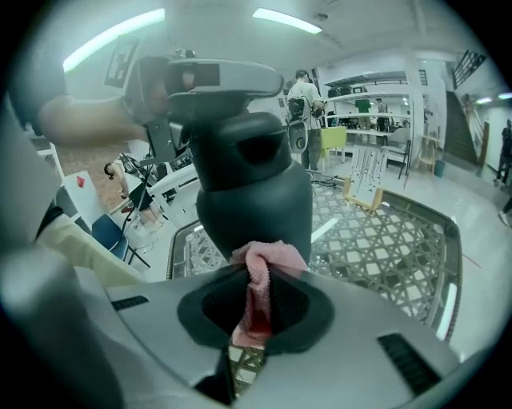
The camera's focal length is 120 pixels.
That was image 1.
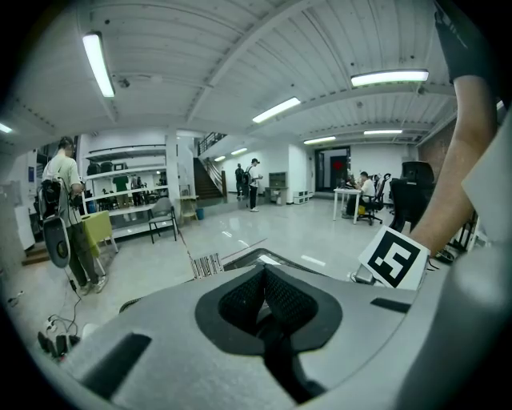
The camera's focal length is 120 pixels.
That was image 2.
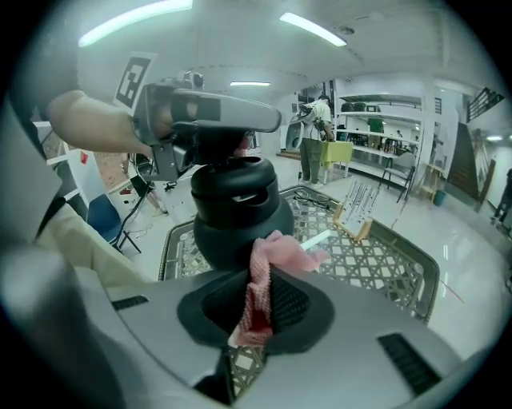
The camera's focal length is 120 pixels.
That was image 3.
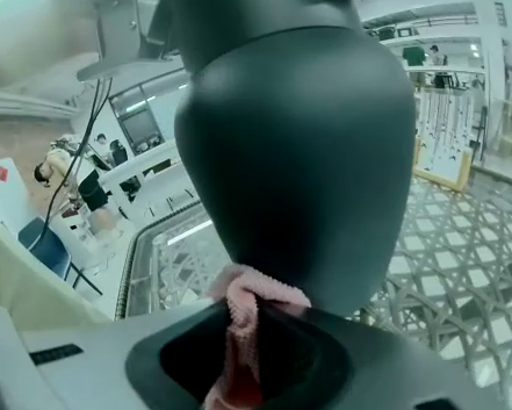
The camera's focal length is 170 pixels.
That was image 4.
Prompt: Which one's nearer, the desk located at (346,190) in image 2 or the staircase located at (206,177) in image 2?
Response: desk

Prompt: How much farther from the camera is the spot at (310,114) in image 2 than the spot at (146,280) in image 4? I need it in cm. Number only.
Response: 256.4

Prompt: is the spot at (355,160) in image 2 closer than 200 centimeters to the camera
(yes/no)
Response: no

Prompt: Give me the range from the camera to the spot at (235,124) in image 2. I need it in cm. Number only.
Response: 341.2

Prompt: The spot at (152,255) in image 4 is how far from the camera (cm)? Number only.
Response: 26.6

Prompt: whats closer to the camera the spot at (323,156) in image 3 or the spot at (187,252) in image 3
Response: spot at (187,252) in image 3

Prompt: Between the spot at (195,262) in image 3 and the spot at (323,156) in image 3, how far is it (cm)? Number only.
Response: 216.9

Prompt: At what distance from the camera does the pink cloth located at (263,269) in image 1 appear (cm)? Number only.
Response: 8.1

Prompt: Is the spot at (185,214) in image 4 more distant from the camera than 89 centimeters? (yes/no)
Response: no

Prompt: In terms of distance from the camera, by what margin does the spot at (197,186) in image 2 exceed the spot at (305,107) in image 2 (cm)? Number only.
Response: 247.7

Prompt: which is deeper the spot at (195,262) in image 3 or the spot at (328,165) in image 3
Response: spot at (328,165) in image 3

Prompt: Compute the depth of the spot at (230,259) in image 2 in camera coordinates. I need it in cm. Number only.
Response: 146.3

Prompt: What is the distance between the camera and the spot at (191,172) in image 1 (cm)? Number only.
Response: 80.0

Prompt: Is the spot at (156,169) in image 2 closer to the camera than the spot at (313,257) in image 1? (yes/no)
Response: no

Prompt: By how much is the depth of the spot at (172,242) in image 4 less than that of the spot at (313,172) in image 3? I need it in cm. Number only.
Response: 162.4

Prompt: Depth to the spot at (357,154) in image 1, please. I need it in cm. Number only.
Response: 24.3

